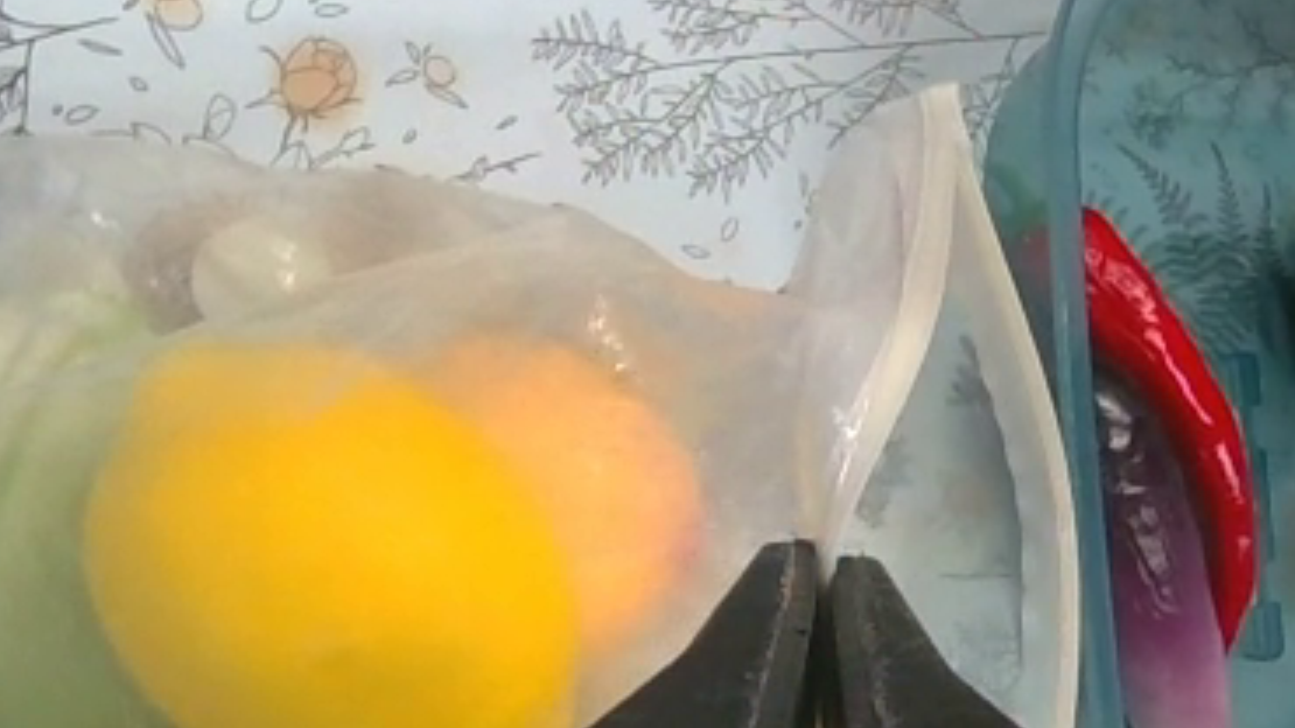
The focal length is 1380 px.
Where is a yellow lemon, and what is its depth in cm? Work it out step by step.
Pixel: (327, 579)
Edges: (89, 574), (565, 574)
Apparent size = 565 - 89 = 476 px
True size ~ 7.8 cm
Depth = focal length * true size / apparent size = 1380 * 7.8 / 476 = 22.6 cm
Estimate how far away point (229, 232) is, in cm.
27.8
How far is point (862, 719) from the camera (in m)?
0.096
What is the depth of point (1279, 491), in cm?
48.2
